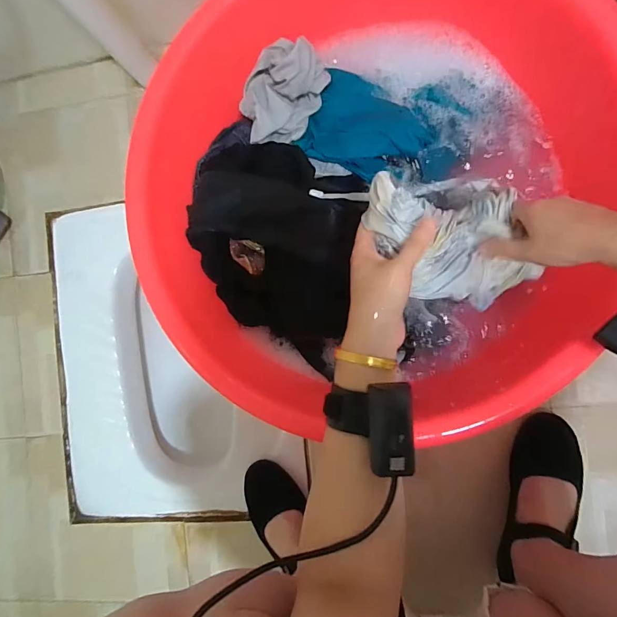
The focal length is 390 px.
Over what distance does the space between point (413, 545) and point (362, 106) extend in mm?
654

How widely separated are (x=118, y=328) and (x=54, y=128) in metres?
0.385

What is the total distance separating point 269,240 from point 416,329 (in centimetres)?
24.2

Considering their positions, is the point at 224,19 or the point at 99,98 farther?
the point at 99,98

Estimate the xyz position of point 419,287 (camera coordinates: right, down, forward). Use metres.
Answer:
(0.112, -0.020, 0.398)

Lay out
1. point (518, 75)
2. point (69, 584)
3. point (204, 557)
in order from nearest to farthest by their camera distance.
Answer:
point (518, 75), point (204, 557), point (69, 584)

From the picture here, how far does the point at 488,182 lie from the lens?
542mm

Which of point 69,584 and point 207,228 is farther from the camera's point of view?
point 69,584

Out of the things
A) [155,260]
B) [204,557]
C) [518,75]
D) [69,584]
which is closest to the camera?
[155,260]

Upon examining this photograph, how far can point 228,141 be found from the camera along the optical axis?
57.1cm

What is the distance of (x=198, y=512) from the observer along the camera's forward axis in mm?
676

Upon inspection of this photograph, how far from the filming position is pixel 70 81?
2.320 ft

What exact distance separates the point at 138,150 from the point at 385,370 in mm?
404

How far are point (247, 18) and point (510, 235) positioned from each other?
43.1 centimetres

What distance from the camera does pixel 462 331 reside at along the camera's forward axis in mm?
544

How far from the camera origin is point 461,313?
1.798 feet

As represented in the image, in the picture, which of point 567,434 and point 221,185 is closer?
point 221,185

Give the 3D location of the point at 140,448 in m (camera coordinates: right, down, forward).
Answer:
(-0.309, 0.258, 0.706)

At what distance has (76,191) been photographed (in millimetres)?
742

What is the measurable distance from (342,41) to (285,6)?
0.310 feet

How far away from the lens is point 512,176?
1.785 ft

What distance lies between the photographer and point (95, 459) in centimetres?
73.3

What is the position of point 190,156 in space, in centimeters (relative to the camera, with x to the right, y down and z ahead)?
(-16.5, -21.1, 54.9)
